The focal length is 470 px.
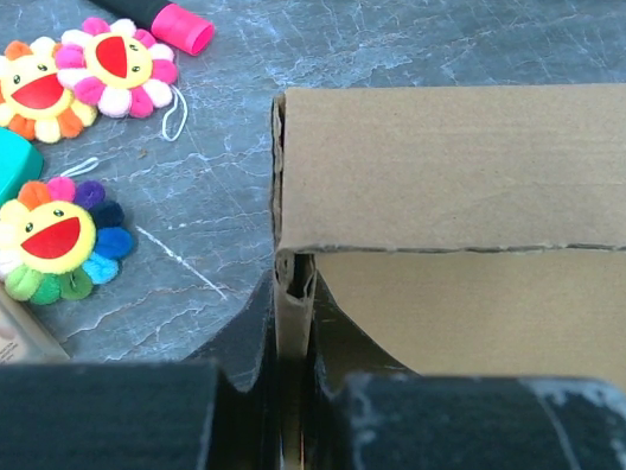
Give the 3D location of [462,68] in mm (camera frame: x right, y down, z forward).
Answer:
(104, -116, 321)

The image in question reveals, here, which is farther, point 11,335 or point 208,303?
point 208,303

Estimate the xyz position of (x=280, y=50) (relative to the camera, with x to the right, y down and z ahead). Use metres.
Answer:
(-0.022, -0.126, 0.314)

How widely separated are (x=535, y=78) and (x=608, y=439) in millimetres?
344

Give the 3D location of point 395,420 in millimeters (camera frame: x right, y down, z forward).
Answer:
(6, 13, 32)

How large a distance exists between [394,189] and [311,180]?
0.017 metres

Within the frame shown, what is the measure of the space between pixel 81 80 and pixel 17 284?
121 millimetres

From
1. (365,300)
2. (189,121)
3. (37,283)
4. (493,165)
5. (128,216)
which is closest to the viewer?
(493,165)

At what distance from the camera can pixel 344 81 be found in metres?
0.310

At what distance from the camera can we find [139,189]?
272 millimetres

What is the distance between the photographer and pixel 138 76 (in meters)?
0.279

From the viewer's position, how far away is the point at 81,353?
240 millimetres

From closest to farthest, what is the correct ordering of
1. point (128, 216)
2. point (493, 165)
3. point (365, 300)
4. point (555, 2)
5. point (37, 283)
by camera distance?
point (493, 165) → point (365, 300) → point (37, 283) → point (128, 216) → point (555, 2)

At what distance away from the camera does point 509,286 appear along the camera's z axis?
18.0 centimetres

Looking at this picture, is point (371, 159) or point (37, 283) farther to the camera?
point (37, 283)

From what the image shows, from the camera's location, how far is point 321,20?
1.067ft

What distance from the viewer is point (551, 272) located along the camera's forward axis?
178mm

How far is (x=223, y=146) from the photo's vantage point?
28.6 cm

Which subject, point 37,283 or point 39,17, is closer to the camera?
point 37,283

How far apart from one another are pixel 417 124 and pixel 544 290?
111mm

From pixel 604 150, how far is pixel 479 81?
0.779 feet

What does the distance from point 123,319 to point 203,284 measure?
4.6 cm

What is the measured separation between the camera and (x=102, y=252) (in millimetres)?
247
